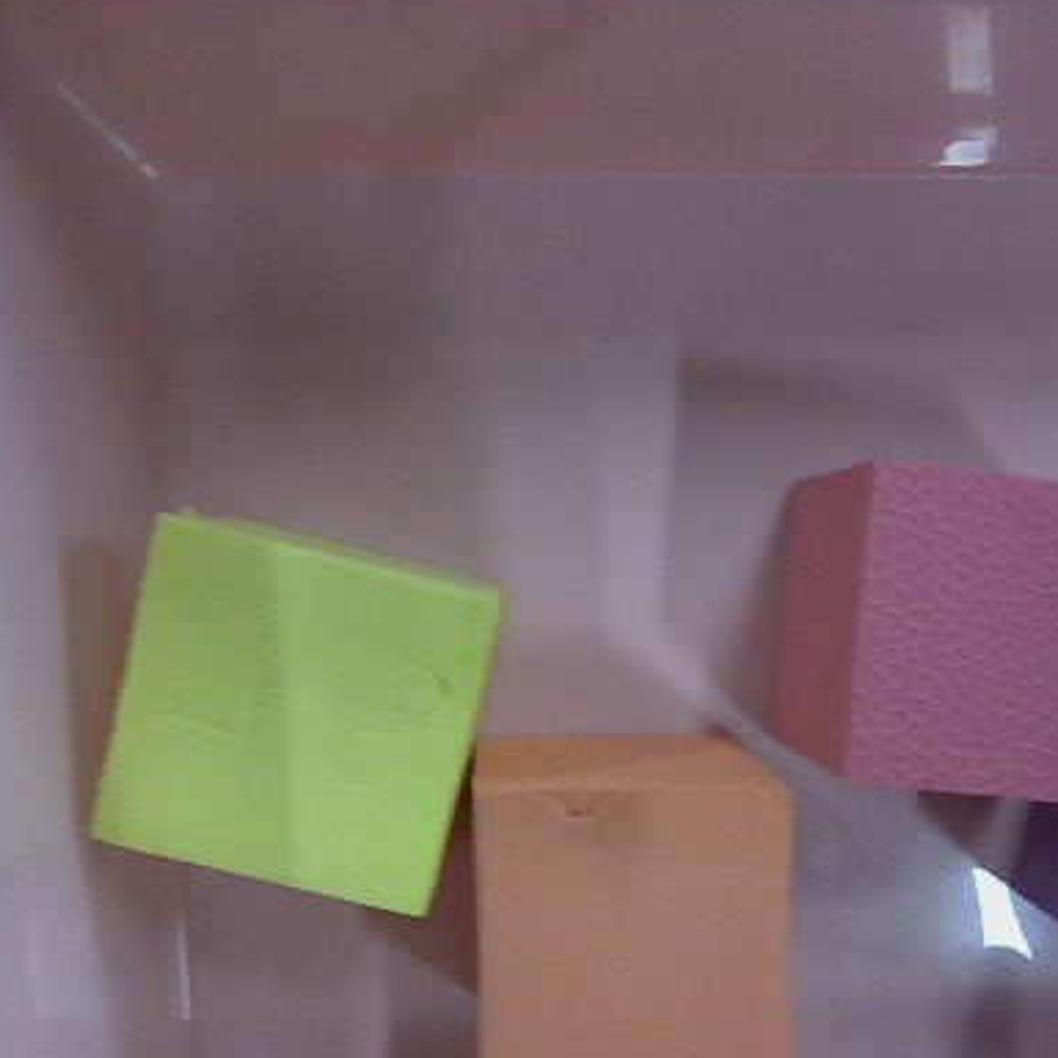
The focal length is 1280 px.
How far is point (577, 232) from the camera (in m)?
0.29
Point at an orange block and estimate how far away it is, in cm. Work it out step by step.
Position in the image: (635, 855)
Edges: (481, 931), (789, 924)
Span in the image = √((789 - 481)² + (931 - 924)²) = 308 px
Real span ≈ 5.8 cm
Distance from the camera = focal length × real span / span in the image = 1280 × 5.8 / 308 = 24.1 cm
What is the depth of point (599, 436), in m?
0.29
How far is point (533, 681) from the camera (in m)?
0.30
